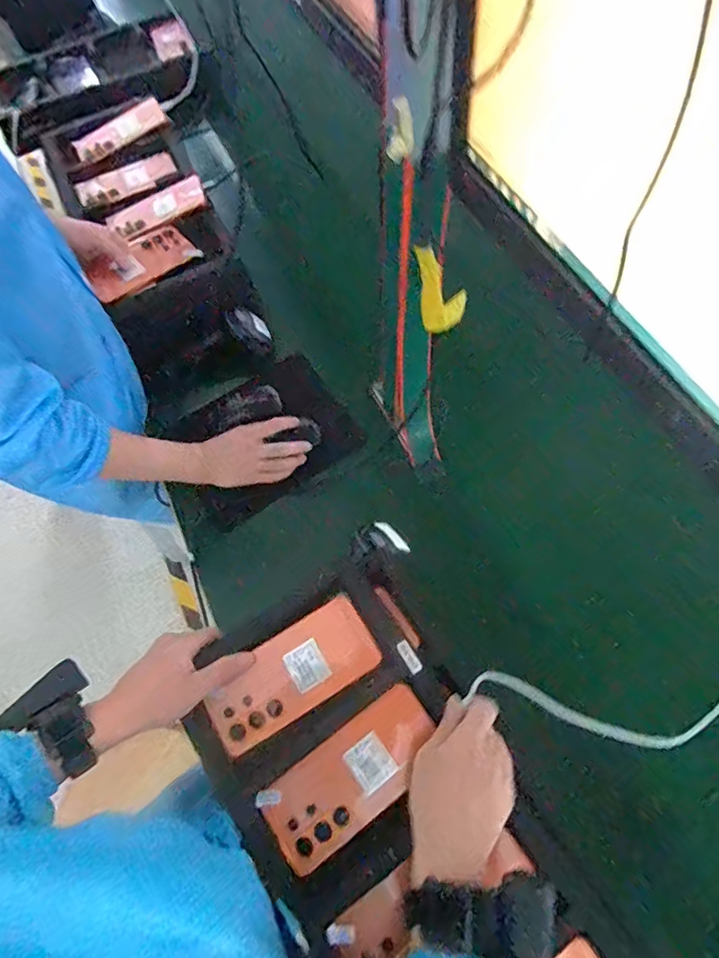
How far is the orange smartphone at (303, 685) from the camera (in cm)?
49.6
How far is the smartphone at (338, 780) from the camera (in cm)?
46.3
